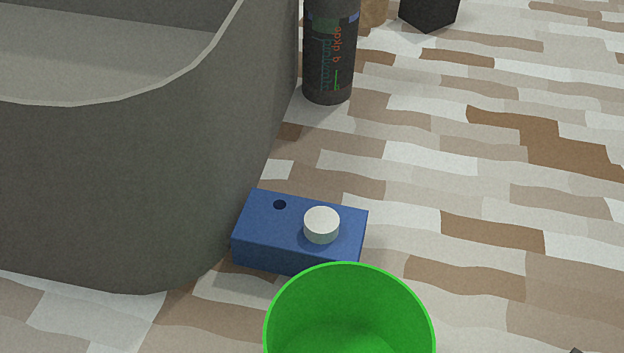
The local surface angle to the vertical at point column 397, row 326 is 1 deg.
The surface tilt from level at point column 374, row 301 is 89 deg.
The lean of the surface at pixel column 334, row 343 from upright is 90 deg.
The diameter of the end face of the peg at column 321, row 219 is 2.1 cm.
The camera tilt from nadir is 44 deg.
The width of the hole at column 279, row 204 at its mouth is 0.8 cm.
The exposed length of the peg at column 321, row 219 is 1.0 cm.
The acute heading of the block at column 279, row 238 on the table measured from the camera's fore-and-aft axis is 78 deg.
